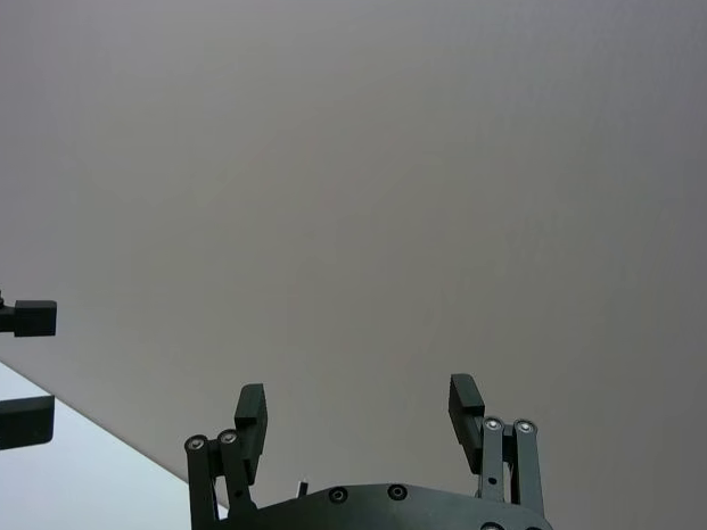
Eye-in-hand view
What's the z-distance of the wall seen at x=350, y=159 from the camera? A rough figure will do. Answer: 33 cm.
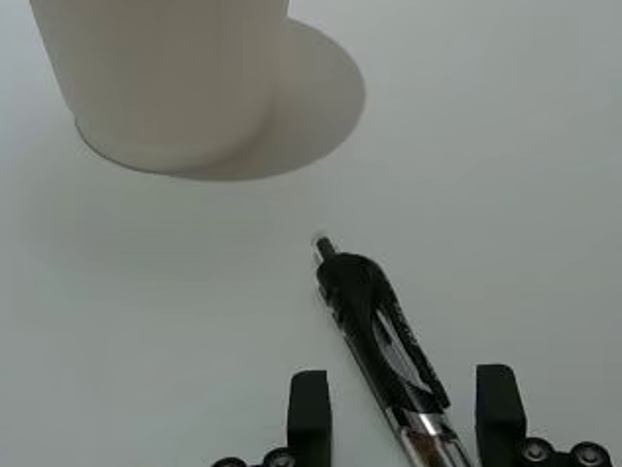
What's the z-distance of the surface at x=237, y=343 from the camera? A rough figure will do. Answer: 21 cm.
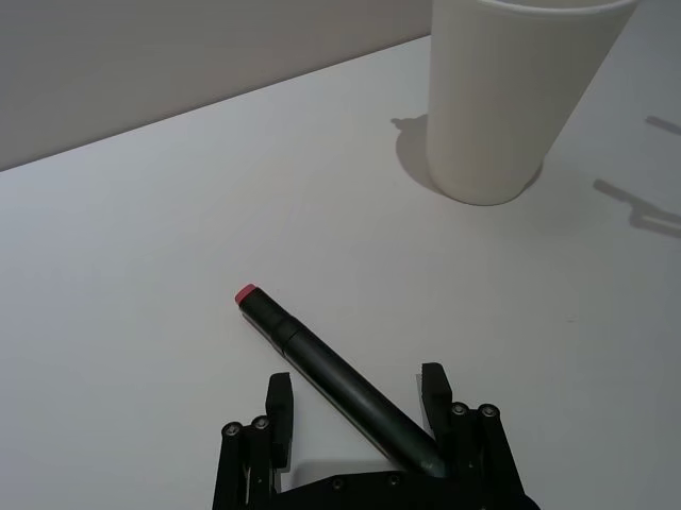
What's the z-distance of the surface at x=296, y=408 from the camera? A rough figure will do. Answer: 18 cm.
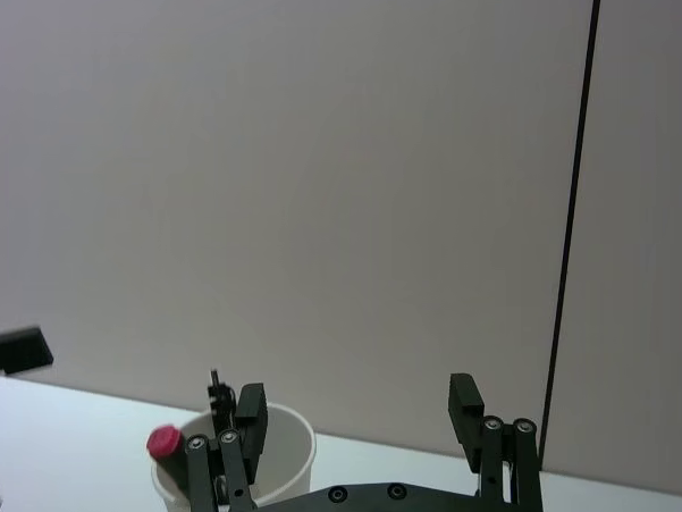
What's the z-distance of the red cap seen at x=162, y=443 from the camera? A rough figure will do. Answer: 20 cm.
